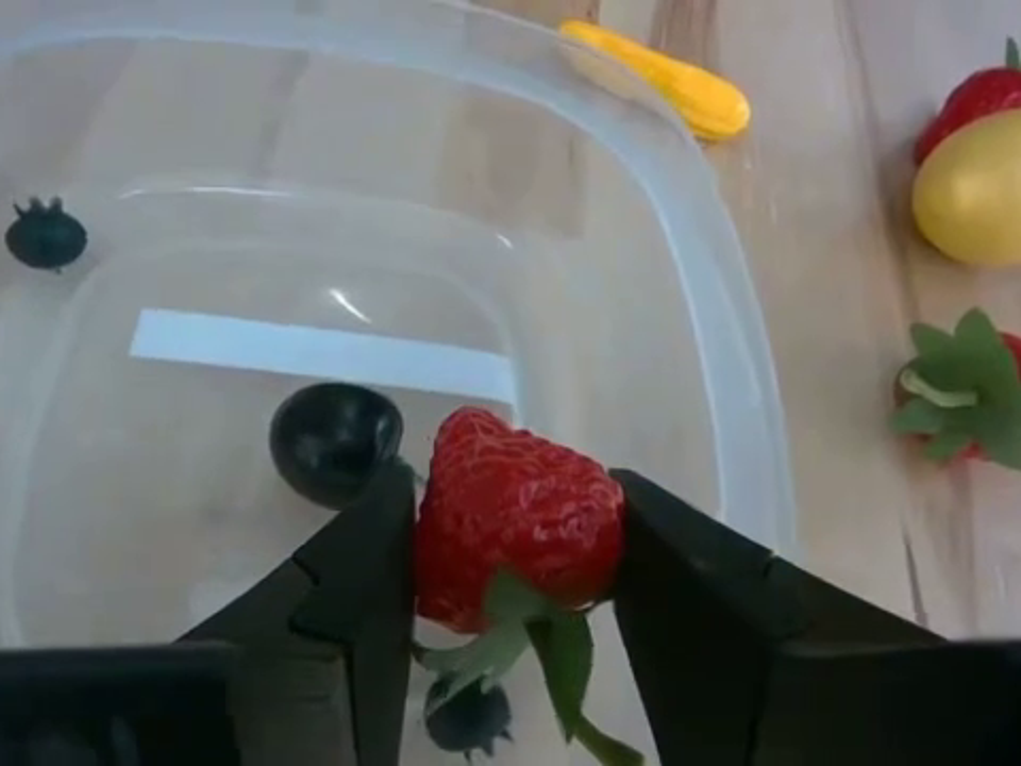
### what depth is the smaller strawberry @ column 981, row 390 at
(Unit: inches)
It's about 6.5 inches away.

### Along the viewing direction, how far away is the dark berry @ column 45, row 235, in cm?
Somewhere near 15.7 centimeters.

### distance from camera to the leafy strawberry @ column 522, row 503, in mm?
Somewhere near 94 millimeters.

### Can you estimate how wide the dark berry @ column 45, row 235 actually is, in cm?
Something like 1.7 centimeters.

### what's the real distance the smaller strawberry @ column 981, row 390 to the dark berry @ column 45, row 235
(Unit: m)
Just about 0.223 meters.

